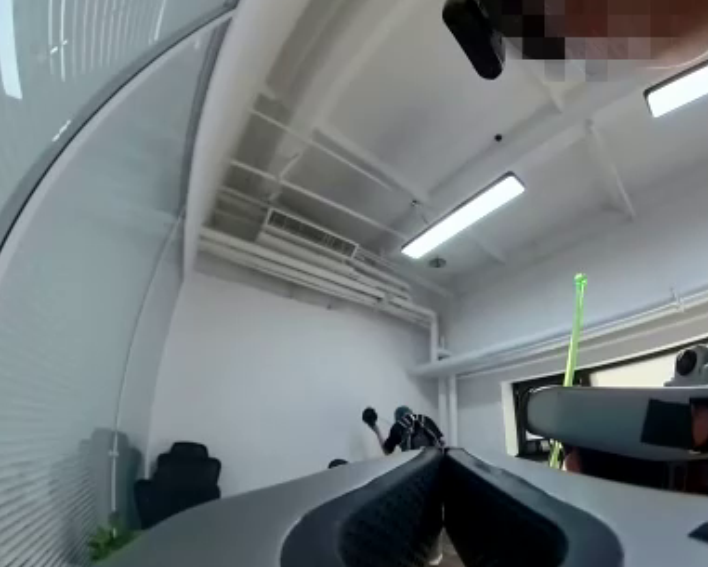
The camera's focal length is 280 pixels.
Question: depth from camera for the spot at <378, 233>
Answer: 3.27 meters

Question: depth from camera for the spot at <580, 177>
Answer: 1.99 meters

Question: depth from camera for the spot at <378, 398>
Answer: 3.22 meters

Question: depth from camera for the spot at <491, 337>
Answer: 3.00 meters

